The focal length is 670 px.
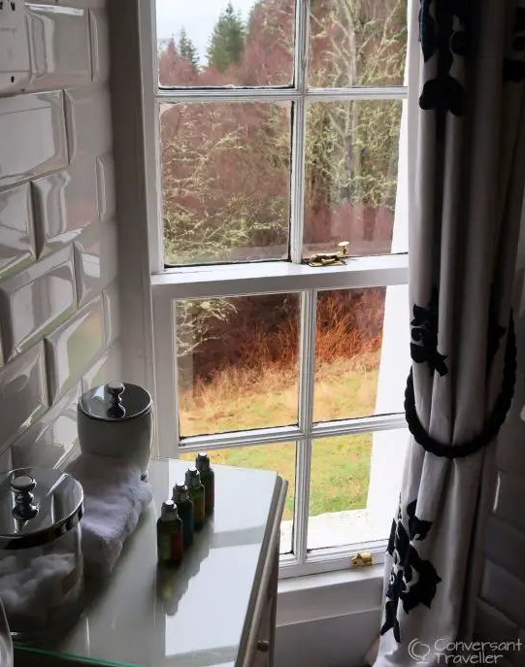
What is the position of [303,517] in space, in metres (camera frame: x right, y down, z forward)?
(0.10, 0.43, 1.57)

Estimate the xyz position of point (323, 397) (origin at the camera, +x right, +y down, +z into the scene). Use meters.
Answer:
(0.14, 0.15, 1.52)

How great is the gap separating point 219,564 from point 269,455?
691mm

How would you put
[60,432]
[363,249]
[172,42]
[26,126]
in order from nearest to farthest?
[26,126], [60,432], [172,42], [363,249]

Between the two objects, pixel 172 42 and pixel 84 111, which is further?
pixel 172 42

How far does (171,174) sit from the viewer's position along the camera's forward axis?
4.24 feet

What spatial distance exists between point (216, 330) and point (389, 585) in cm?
66

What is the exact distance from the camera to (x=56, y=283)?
0.93 metres

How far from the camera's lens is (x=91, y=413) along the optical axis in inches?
35.0

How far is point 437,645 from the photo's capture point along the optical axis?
133 centimetres

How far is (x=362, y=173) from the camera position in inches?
54.9

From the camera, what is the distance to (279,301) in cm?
141

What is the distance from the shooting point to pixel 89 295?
3.53 feet

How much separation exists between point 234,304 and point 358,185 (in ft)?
1.18

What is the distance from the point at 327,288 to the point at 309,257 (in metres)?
0.08

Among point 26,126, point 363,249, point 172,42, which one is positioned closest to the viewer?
point 26,126

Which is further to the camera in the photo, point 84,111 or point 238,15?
point 238,15

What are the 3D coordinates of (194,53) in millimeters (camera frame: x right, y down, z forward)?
(-125, -514, 1230)

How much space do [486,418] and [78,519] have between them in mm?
826

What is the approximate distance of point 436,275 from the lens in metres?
1.19

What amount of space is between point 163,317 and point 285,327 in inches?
10.6

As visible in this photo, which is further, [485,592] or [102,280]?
[485,592]

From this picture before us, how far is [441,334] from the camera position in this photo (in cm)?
118
